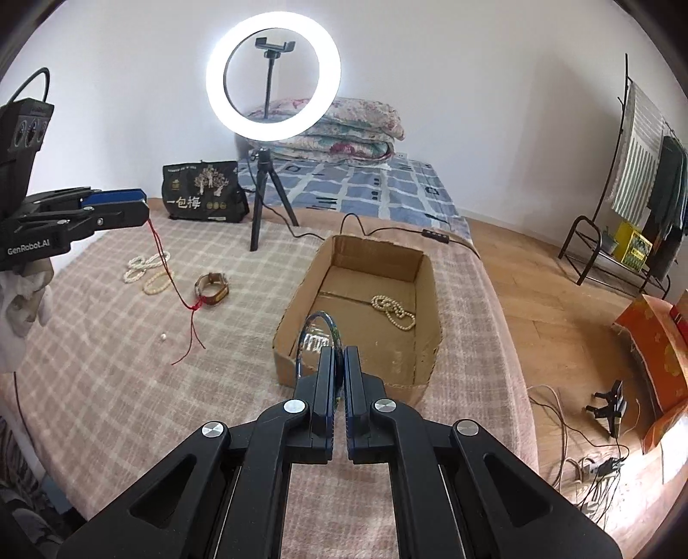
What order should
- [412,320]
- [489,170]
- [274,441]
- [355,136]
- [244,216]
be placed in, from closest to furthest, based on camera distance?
[274,441]
[412,320]
[244,216]
[355,136]
[489,170]

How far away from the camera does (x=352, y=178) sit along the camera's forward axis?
0.98 m

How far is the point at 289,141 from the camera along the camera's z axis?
1.08m

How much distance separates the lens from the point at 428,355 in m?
0.29

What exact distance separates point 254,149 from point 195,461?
1.35 meters

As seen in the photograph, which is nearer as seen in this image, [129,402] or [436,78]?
[129,402]

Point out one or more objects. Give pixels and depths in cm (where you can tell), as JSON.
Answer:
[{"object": "thin dark bangle", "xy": [320, 330]}, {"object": "pearl necklace", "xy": [394, 310]}, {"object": "checked blanket", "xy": [129, 387], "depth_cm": 24.4}, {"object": "single stray bead", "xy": [163, 338], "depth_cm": 31.1}, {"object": "brown bangle", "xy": [212, 290]}, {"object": "cardboard box", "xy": [430, 275], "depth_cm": 37.9}]

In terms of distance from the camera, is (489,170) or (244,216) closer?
(244,216)

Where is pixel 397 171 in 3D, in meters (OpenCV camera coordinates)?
(0.282, -0.546, 1.167)

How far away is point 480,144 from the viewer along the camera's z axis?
130.2cm

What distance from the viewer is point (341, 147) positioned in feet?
3.58

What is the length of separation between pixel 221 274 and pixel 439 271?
398 millimetres

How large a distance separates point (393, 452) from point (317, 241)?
1.639ft

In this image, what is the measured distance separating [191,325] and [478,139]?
5.672 feet

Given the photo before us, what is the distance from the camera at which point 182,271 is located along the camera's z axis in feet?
1.41

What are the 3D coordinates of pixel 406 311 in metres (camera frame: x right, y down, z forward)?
(0.103, 0.040, 0.393)

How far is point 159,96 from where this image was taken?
540 mm

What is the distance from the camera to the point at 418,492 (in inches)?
1.69
